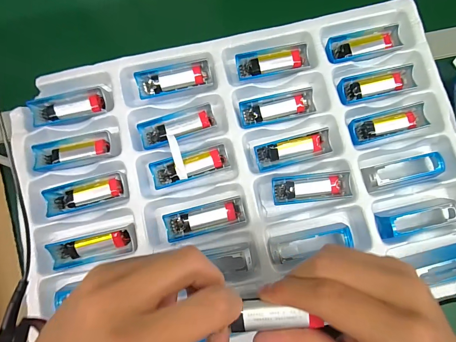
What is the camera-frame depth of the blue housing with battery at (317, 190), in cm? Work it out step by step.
Opposite edges: (273, 192), (349, 183)
Actual size parallel to the image plane ≈ 8.0 cm
Size in pixels = √((349 - 273)² + (192 - 183)²) = 77 px
Focal length ≈ 290 px
Depth = focal length · actual size / size in pixels = 290 · 8.0 / 77 = 30.1 cm
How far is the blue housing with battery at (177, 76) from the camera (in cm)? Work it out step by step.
Opposite edges: (138, 86), (210, 70)
Actual size parallel to the image plane ≈ 8.0 cm
Size in pixels = √((210 - 138)² + (86 - 70)²) = 74 px
Depth = focal length · actual size / size in pixels = 290 · 8.0 / 74 = 31.4 cm
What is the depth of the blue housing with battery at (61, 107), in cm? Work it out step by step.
Opposite edges: (32, 115), (106, 100)
Actual size parallel to the image plane ≈ 8.0 cm
Size in pixels = √((106 - 32)² + (115 - 100)²) = 76 px
Depth = focal length · actual size / size in pixels = 290 · 8.0 / 76 = 30.5 cm
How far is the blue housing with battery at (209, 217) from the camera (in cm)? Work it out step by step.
Opposite edges: (166, 229), (243, 209)
Actual size parallel to the image plane ≈ 8.1 cm
Size in pixels = √((243 - 166)² + (229 - 209)²) = 80 px
Depth = focal length · actual size / size in pixels = 290 · 8.1 / 80 = 29.4 cm
